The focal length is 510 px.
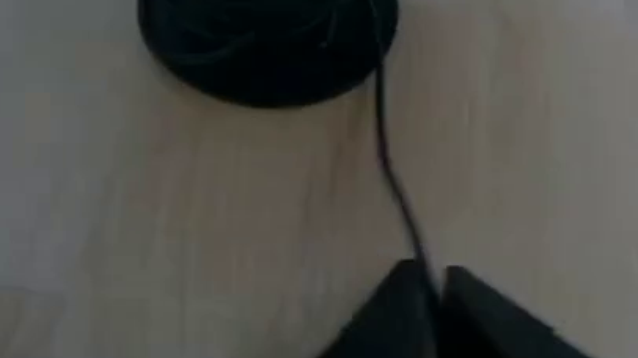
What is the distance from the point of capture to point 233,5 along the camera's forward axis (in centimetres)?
10.1

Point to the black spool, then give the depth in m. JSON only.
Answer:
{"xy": [269, 11], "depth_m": 0.102}

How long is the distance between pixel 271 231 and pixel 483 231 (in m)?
0.04

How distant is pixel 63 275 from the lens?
10.3 centimetres

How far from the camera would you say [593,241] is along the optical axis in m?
0.11

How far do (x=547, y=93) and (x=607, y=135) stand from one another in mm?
19

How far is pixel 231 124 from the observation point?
0.12 m

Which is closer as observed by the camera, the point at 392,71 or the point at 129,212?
the point at 129,212

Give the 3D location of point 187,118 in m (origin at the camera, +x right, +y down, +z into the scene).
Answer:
(-0.029, -0.013, 0.119)

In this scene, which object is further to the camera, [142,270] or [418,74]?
[418,74]

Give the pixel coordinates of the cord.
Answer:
(390, 176)

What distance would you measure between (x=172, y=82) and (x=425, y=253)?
70 mm

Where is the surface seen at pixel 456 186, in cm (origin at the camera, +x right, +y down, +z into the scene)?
(3.1, 0.2, 11.1)

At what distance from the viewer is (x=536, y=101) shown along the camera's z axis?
12.6cm

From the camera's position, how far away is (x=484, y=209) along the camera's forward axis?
0.358ft

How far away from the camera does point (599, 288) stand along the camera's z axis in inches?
4.17

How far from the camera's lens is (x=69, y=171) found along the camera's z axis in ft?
0.37

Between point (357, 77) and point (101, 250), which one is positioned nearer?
point (101, 250)

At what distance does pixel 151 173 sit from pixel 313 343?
0.158 ft
